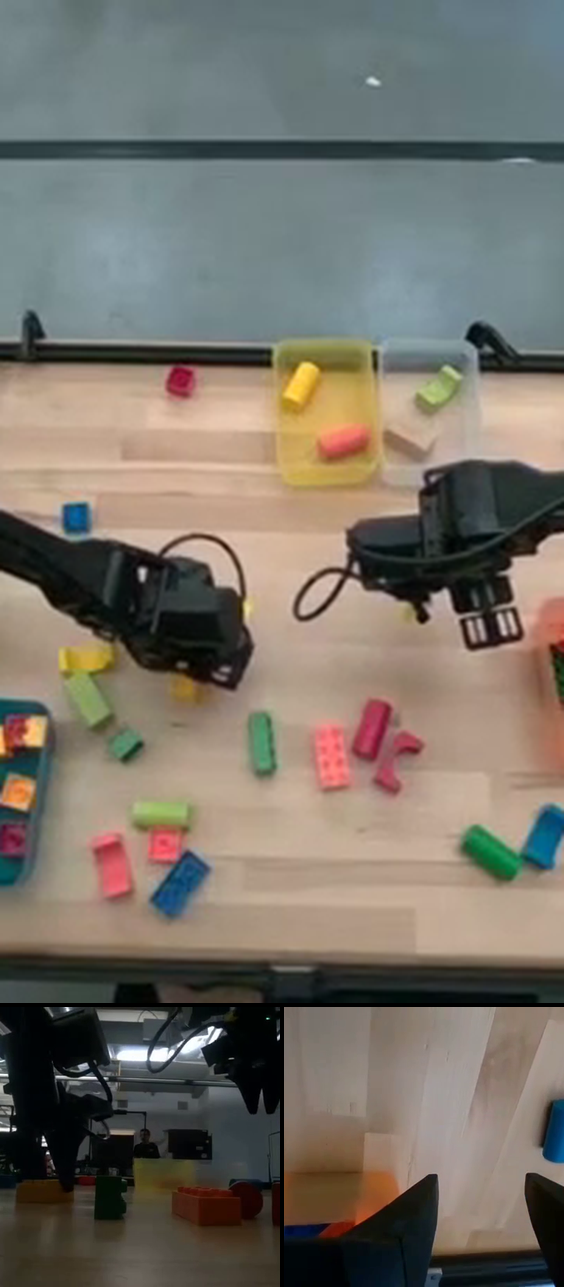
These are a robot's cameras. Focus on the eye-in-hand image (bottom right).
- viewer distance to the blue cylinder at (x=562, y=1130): 245 millimetres
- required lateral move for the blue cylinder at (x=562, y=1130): Right
